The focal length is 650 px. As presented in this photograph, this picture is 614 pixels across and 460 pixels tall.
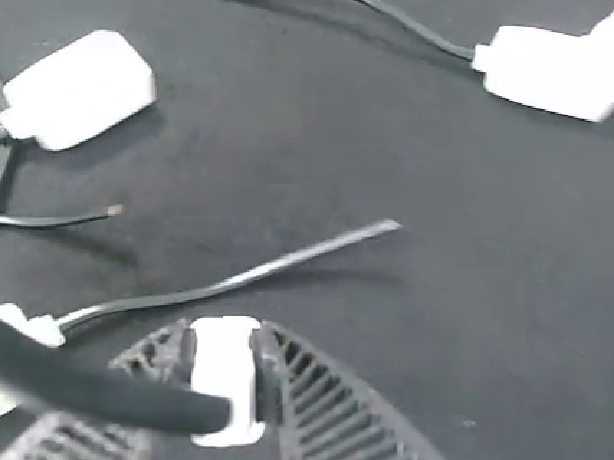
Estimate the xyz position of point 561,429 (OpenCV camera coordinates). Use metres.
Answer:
(0.085, 0.067, 0.227)

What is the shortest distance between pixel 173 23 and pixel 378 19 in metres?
0.09

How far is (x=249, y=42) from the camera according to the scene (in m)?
0.27

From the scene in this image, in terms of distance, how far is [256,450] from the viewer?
21.2 centimetres

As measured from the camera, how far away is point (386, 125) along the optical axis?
263mm

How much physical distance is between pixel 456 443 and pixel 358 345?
0.04 m

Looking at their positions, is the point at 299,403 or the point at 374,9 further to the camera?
the point at 374,9

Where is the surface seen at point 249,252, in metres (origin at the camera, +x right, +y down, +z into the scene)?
(-0.021, 0.008, 0.237)

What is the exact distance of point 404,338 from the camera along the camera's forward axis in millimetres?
232

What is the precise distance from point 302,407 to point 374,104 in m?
0.19

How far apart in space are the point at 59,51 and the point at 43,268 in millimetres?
93

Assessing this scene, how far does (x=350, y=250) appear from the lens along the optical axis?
0.24 metres

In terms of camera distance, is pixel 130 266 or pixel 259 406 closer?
pixel 259 406

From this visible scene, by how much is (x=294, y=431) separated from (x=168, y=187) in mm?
162

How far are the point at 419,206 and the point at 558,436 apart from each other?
0.09m

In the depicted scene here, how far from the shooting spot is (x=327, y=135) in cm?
25.9

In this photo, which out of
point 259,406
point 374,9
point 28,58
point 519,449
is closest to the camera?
point 259,406

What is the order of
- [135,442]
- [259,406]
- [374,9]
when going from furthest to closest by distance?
[374,9] > [259,406] > [135,442]

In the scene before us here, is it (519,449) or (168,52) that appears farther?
(168,52)

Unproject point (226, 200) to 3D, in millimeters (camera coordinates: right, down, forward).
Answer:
(-30, -11, 244)

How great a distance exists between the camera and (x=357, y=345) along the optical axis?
22.9cm

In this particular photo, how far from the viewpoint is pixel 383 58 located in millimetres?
276

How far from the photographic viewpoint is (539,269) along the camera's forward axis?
0.813ft
